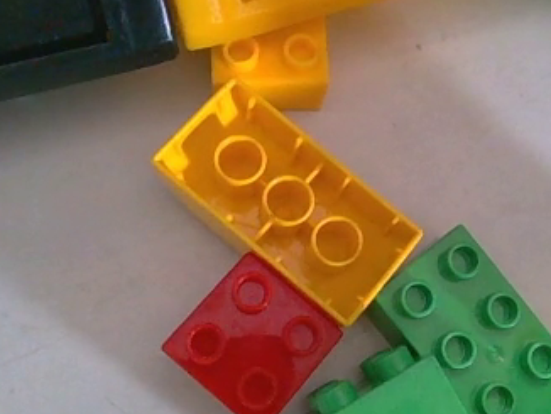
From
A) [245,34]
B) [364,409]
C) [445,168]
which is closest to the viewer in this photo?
[364,409]

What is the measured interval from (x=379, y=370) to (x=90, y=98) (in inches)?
4.33

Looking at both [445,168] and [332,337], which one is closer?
[332,337]

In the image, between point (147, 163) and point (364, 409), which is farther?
point (147, 163)

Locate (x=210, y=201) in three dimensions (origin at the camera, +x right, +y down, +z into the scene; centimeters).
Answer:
(-1.6, -0.1, 16.9)

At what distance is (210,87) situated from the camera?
198 mm

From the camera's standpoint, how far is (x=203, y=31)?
166mm

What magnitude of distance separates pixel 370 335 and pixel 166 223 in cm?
6.4

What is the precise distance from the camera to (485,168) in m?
0.198

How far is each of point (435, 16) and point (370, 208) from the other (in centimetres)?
7.8

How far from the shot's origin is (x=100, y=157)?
19.0cm

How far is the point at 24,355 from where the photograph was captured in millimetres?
176

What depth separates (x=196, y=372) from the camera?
0.520 feet

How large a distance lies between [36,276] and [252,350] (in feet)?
0.205

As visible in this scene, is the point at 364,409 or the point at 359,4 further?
the point at 359,4

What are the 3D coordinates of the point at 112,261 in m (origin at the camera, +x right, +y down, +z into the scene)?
(-0.043, 0.015, 0.183)

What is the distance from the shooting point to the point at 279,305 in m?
0.163

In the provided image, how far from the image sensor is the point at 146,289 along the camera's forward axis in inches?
7.17

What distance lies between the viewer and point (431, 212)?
19.3 cm

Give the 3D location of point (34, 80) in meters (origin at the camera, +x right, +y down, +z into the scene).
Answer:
(-0.056, -0.030, 0.164)

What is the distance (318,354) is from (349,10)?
0.355ft

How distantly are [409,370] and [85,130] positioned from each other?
11.0 centimetres

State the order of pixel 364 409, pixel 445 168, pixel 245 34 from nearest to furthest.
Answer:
pixel 364 409, pixel 245 34, pixel 445 168
